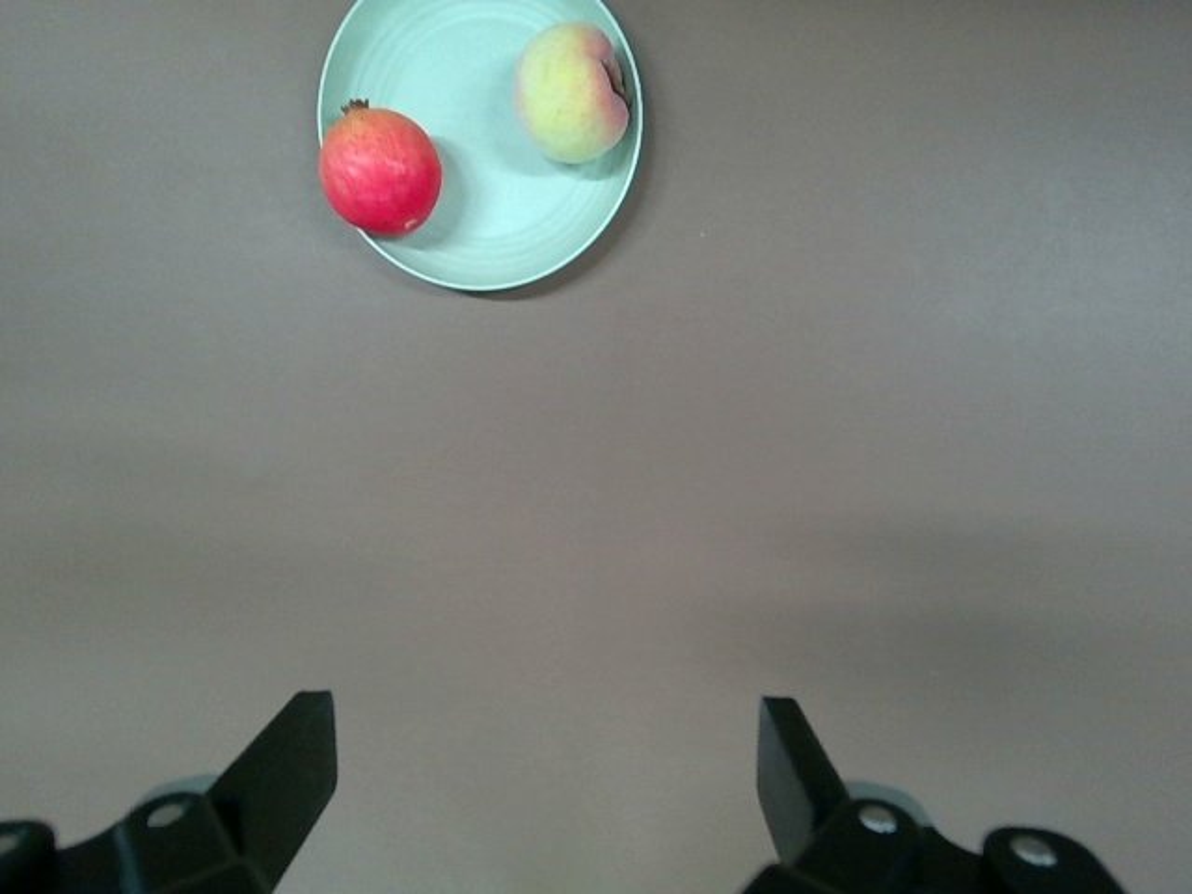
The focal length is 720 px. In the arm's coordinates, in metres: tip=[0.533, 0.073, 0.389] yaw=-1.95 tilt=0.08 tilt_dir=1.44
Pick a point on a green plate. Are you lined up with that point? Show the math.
Green plate: at (488, 231)
Going straight down, the gripper lands at: (622, 459)
Error right in the picture ≈ -0.094 m
Error up in the picture ≈ 0.169 m
Picture right, in the arm's axes = (cos(yaw), sin(yaw)) = (cos(-1.95), sin(-1.95)) = (-0.370, -0.929)
Picture up, in the arm's axes = (-sin(yaw), cos(yaw)) = (0.929, -0.370)
Move = error right * picture right + error up * picture up = -0.094 * (-0.370, -0.929) + 0.169 * (0.929, -0.370) = (0.192, 0.025) m
Target = tip + move = (0.533, 0.073) + (0.192, 0.025) = (0.725, 0.098) m
Distance to move = sqrt(0.192^2 + 0.025^2) = 0.194 m
Lined up (within 0.02 m)? 0.194 >= 0.02, so no
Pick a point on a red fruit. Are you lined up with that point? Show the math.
Red fruit: at (382, 168)
Going straight down, the gripper lands at: (622, 459)
Error right in the picture ≈ -0.146 m
Error up in the picture ≈ 0.198 m
Picture right, in the arm's axes = (cos(yaw), sin(yaw)) = (cos(-1.95), sin(-1.95)) = (-0.370, -0.929)
Picture up, in the arm's axes = (-sin(yaw), cos(yaw)) = (0.929, -0.370)
Move = error right * picture right + error up * picture up = -0.146 * (-0.370, -0.929) + 0.198 * (0.929, -0.370) = (0.238, 0.062) m
Target = tip + move = (0.533, 0.073) + (0.238, 0.062) = (0.771, 0.135) m
Distance to move = sqrt(0.238^2 + 0.062^2) = 0.246 m
Lined up (within 0.02 m)? 0.246 >= 0.02, so no
